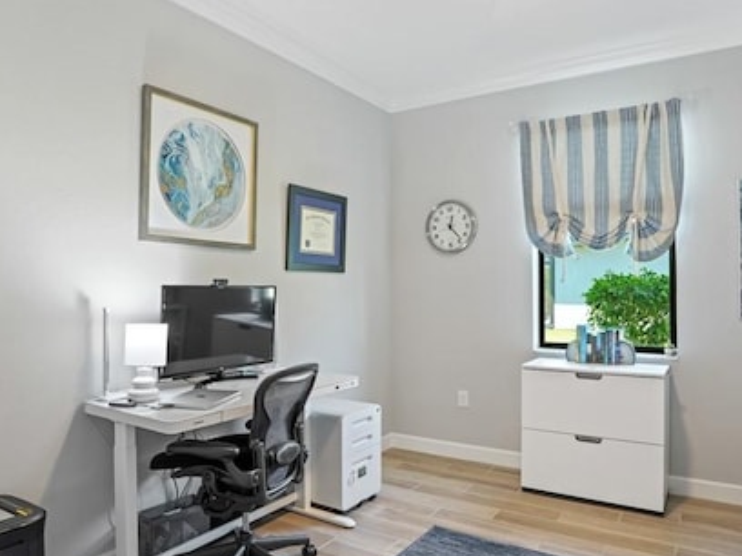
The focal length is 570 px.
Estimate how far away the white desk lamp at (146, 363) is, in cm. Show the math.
Edge pixels: (146, 322), (144, 403)
Real size ~ 33.1 cm
Size in the image = sqrt((146 - 144)**2 + (403 - 322)**2) = 81 px
Distance = focal length * real size / size in the image = 570 * 33.1 / 81 = 232.9 cm
